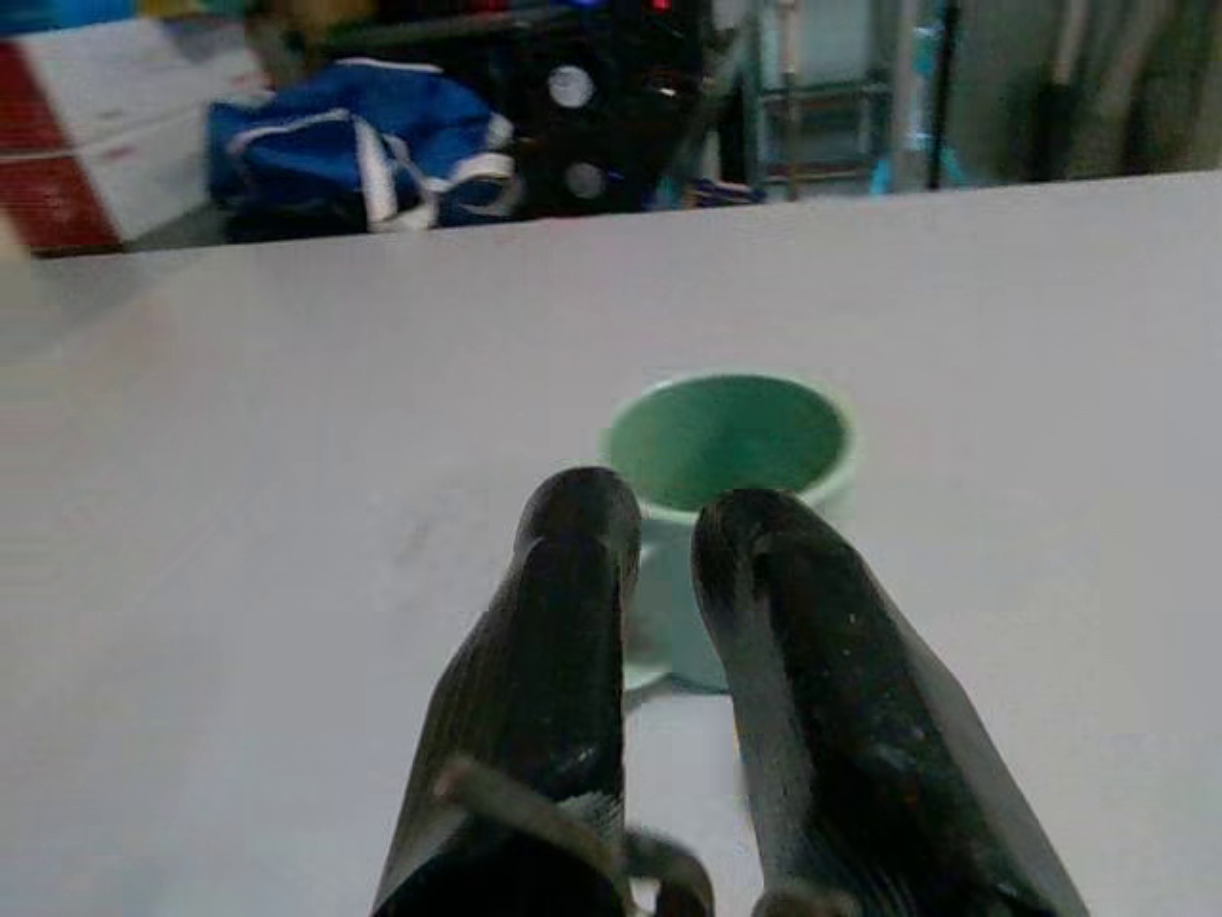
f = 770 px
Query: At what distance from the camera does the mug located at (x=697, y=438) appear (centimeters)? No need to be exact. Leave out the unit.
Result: 27
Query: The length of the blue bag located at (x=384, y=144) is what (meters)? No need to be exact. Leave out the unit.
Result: 0.32
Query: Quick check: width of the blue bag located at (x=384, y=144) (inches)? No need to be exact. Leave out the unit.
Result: 7
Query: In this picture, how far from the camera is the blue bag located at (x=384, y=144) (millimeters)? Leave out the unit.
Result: 801
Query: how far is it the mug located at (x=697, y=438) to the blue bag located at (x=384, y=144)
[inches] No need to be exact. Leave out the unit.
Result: 27
